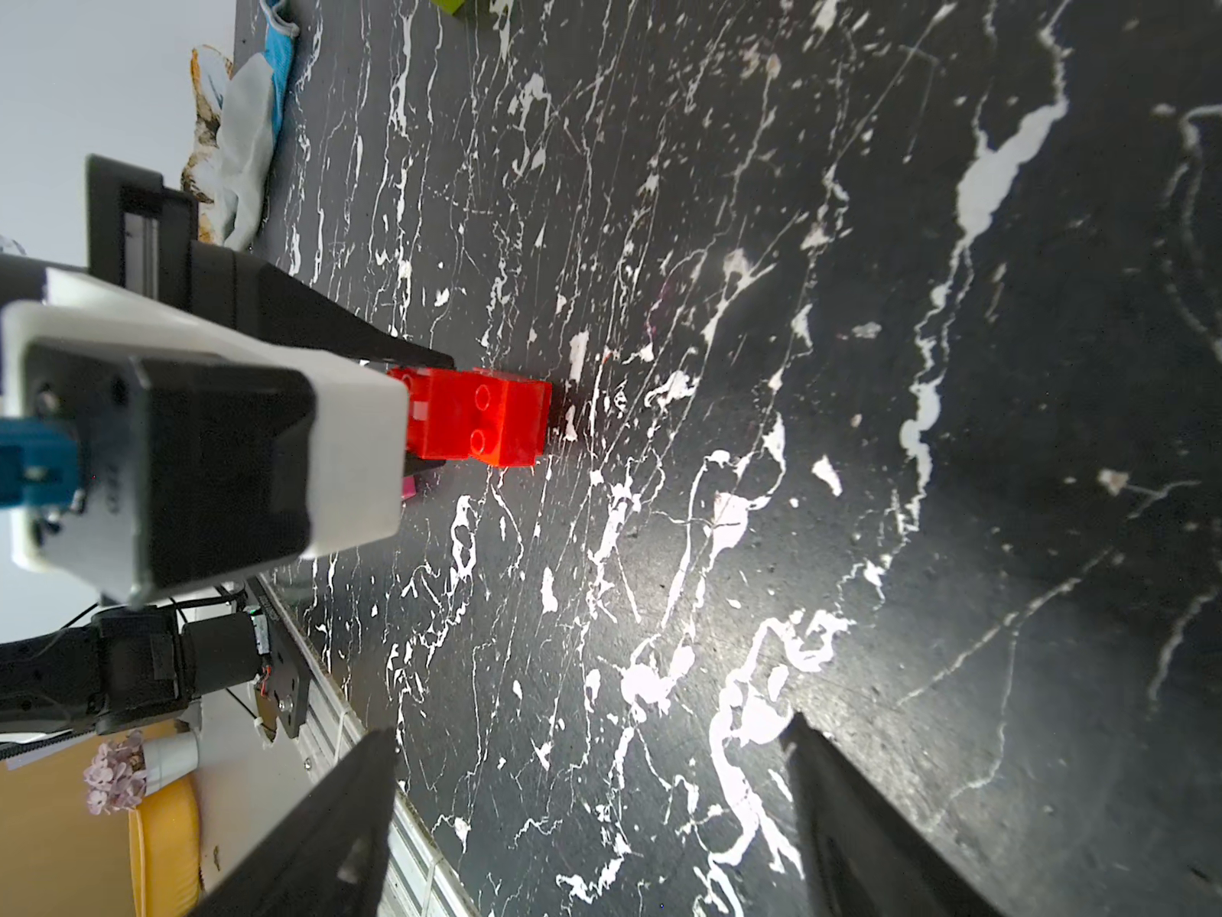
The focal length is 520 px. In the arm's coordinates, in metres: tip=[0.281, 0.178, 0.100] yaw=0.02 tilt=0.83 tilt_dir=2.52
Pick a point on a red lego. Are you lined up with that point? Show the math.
Red lego: at (479, 412)
Where the gripper would land if lowered vertically: (788, 637)
Offset right in the image ~ -0.104 m
Offset up in the image ~ 0.069 m
Image right, in the arm's axes = (cos(yaw), sin(yaw)) = (cos(0.02), sin(0.02)) = (1.000, 0.020)
Image up, in the arm's axes = (-sin(yaw), cos(yaw)) = (-0.020, 1.000)
Move = offset right * image right + offset up * image up = -0.104 * (1.000, 0.020) + 0.069 * (-0.020, 1.000) = (-0.105, 0.067) m
Goal = tip + move = (0.281, 0.178) + (-0.105, 0.067) = (0.176, 0.245) m
Length of the move = sqrt((-0.105)**2 + 0.067**2) = 0.125 m
Lined up (within 0.02 m)? 0.125 >= 0.02, so no
